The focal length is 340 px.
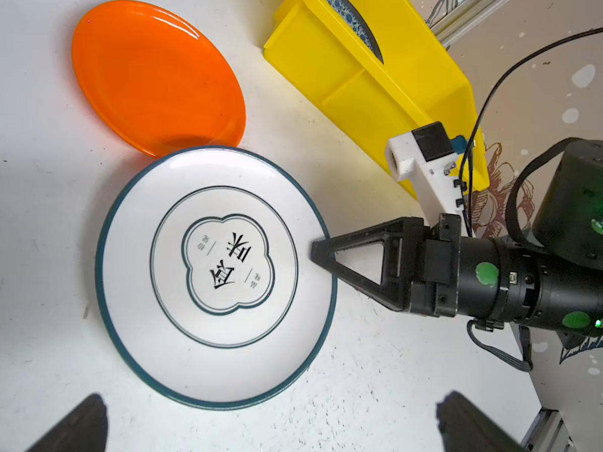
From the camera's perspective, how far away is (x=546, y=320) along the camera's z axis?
25.1 centimetres

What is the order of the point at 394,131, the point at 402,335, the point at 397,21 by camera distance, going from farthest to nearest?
the point at 397,21 → the point at 394,131 → the point at 402,335

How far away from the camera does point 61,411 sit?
0.179 metres

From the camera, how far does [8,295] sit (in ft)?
0.579

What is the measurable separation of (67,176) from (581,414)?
0.846 meters

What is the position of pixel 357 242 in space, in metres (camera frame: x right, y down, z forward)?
(0.044, 0.012, 0.280)

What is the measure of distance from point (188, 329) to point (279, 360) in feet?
0.232

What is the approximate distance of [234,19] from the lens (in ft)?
1.302

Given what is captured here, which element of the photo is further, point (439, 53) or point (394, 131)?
point (439, 53)

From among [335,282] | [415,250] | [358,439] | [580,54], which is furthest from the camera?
[580,54]

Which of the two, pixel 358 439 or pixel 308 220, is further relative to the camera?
pixel 358 439

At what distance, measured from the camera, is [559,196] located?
0.227 metres

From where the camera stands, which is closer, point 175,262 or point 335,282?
point 175,262

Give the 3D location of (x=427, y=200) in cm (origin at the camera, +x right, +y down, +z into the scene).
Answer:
(10.1, -2.0, 28.6)

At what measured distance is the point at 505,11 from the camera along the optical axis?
0.690m

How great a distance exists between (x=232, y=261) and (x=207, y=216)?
3.9 cm

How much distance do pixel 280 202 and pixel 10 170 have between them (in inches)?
7.41

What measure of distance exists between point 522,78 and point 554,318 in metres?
0.585

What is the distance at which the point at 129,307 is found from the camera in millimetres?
209

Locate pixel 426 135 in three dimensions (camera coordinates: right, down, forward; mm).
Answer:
(101, -70, 287)

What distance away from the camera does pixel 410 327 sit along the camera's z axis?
1.433ft

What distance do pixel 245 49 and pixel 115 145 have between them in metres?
0.214

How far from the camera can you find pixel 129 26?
27.6cm
